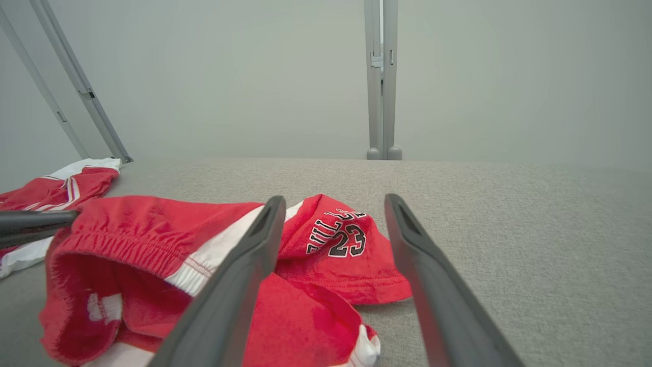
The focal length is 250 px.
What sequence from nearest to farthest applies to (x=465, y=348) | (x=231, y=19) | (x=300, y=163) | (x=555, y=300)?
(x=465, y=348) < (x=555, y=300) < (x=300, y=163) < (x=231, y=19)

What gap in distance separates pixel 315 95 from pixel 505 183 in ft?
1.651

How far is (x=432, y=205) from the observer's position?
0.284m

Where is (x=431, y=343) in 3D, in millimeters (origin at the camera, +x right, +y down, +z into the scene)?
(27, 41, 64)

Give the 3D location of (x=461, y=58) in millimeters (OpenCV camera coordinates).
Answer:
(308, -279, 558)

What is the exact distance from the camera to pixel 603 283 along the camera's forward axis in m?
0.185

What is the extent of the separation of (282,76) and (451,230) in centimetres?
58.1

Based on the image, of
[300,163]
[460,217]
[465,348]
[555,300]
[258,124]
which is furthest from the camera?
[258,124]

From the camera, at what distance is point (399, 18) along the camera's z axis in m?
0.544

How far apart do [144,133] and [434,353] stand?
1.040 metres

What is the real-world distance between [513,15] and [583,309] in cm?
57.4

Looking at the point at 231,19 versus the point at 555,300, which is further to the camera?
the point at 231,19

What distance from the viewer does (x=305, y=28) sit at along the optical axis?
1.944ft

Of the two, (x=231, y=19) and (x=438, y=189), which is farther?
(x=231, y=19)

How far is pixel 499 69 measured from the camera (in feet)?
1.810

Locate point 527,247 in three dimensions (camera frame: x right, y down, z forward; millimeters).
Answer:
(183, 59, 222)

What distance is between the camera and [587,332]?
0.158 metres

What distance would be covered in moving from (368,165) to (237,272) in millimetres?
330

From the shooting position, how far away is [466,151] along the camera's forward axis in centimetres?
66.7

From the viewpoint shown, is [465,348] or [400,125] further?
[400,125]

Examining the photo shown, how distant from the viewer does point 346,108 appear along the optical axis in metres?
0.680

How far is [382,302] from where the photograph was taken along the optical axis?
18.1 centimetres

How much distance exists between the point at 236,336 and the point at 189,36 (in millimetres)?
798
